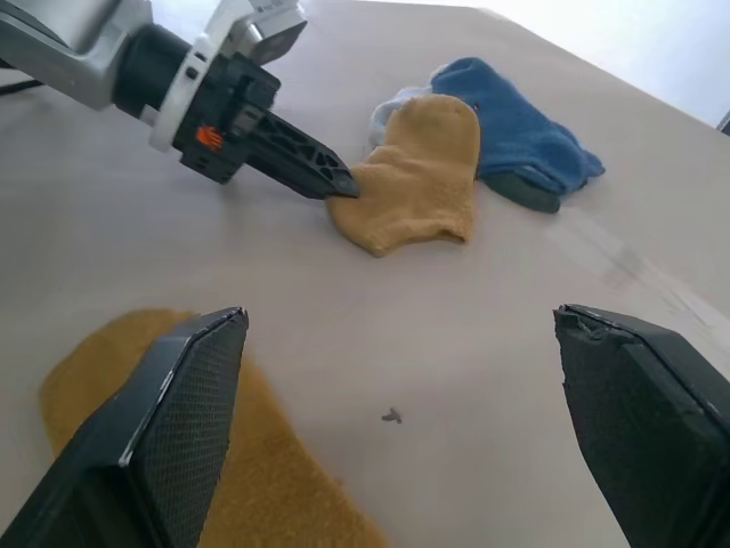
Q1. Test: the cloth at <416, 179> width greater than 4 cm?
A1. yes

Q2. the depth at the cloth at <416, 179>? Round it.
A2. roughly 29 cm

